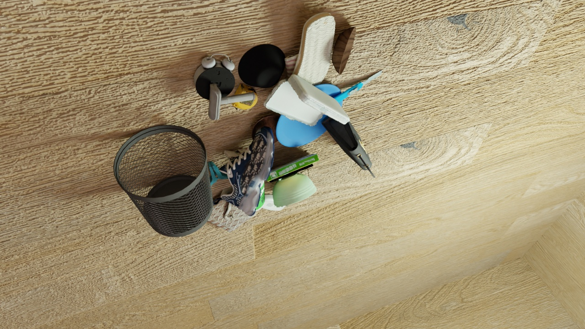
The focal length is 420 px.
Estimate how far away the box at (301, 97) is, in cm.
107.0
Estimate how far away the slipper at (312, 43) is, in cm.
102.6
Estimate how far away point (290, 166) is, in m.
1.282
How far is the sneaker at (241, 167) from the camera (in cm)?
117.7
